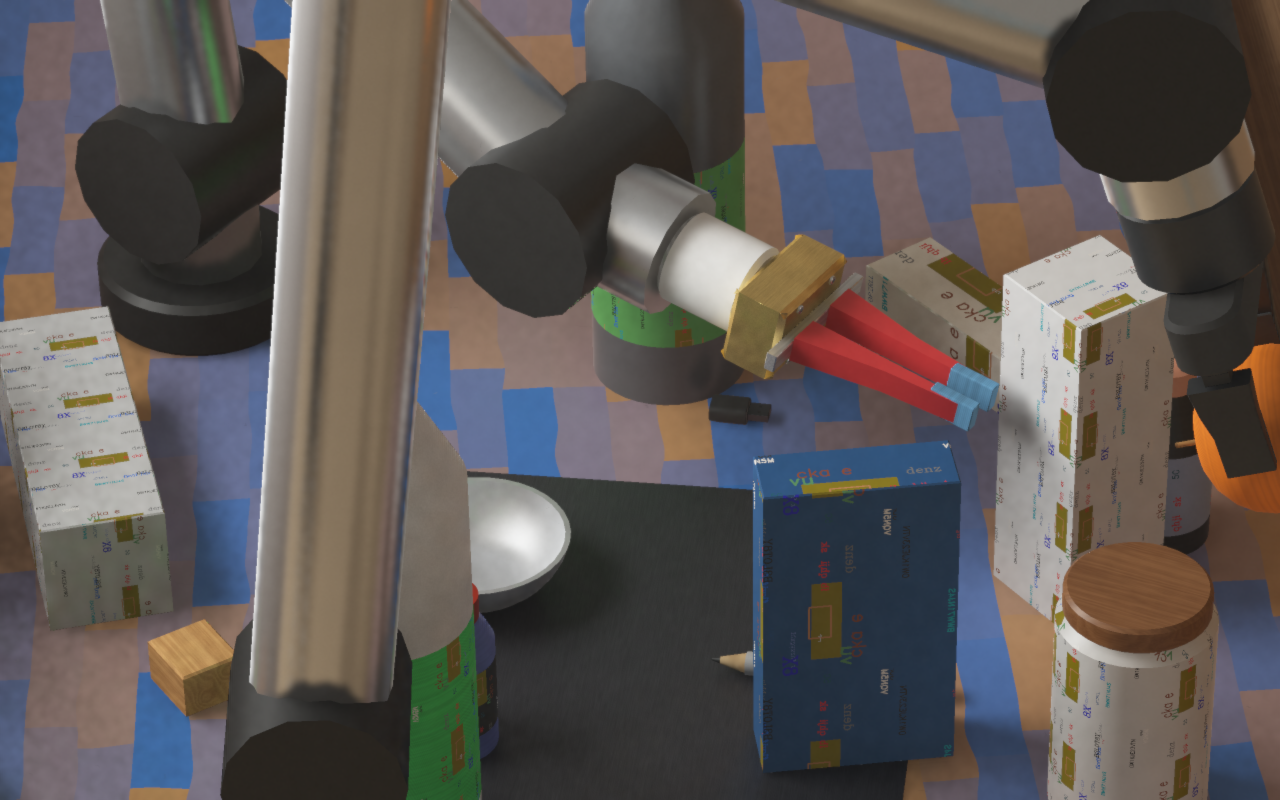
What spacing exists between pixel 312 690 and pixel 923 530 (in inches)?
14.93

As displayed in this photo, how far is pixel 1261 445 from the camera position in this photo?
6.991 ft

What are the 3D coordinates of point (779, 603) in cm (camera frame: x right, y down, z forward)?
(7.0, 10.2, 247.0)

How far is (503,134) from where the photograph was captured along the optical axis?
8.594 ft

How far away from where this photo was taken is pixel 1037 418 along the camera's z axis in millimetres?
2574

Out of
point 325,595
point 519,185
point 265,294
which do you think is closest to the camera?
point 325,595

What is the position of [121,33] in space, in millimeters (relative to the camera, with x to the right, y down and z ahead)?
(-291, -206, 2766)

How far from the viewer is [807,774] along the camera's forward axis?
8.308 ft

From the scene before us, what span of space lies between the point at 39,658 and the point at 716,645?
1.182 feet

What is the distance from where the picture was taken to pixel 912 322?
2828 mm

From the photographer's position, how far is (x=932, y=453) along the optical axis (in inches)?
96.79

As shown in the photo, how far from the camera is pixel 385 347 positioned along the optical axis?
2.11 m

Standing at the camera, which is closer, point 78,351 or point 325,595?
point 325,595

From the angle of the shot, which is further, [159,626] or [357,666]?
[159,626]

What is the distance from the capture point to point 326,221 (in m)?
2.07

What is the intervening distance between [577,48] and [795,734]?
0.73 meters

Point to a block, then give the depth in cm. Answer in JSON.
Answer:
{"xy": [192, 666], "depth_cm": 257.1}

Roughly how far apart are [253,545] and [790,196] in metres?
0.46
